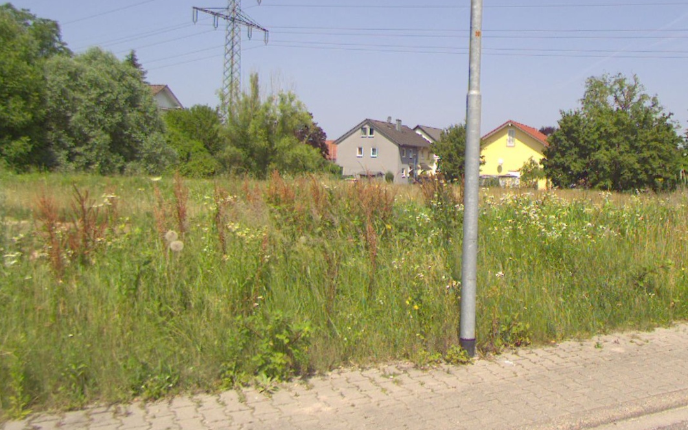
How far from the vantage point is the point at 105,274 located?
5509mm

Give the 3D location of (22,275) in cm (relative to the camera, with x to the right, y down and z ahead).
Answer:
(-232, 41, 503)

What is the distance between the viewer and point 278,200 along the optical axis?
671 cm

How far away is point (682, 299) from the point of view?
6.06 metres

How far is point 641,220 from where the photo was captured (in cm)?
821

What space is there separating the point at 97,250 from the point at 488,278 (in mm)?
3505

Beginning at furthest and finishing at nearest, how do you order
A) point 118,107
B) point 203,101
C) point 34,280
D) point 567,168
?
point 203,101
point 567,168
point 118,107
point 34,280

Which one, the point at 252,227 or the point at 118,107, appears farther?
the point at 118,107

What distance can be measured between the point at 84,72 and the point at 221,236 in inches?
1543

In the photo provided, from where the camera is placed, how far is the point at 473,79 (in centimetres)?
488

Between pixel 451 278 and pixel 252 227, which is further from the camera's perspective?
pixel 451 278

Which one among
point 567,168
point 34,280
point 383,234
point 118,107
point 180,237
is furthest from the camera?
point 567,168

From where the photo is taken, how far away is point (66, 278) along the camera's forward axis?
5.00m

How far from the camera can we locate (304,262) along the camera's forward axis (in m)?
5.61

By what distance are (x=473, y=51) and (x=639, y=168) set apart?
199 ft

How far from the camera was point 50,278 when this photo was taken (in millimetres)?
4969

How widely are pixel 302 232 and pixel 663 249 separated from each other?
4287 mm

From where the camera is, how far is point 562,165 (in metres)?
62.5

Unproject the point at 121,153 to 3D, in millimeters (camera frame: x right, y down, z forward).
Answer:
(-14412, -3980, 43905)

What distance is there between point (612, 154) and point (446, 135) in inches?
741

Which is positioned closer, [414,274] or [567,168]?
[414,274]

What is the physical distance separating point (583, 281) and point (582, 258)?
38cm

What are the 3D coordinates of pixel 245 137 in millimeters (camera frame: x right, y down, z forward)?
(-9105, -7042, 61325)
